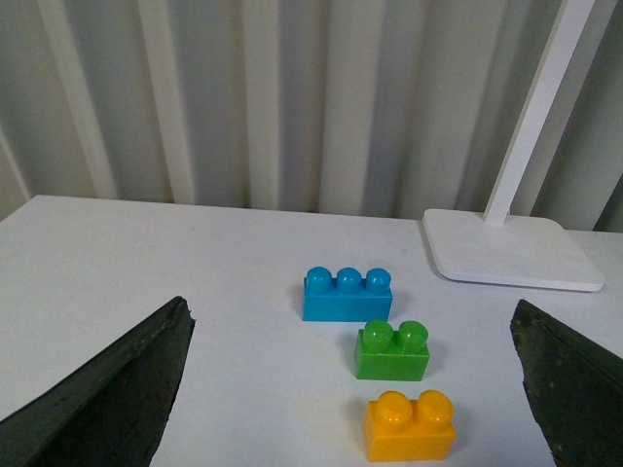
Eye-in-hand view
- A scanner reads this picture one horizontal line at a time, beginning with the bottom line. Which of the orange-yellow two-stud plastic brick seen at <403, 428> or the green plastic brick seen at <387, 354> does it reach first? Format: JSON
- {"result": "the orange-yellow two-stud plastic brick"}
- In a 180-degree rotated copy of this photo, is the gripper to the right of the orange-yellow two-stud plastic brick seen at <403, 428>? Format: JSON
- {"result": "yes"}
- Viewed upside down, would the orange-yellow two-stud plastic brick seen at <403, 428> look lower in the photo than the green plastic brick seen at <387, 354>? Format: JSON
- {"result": "no"}
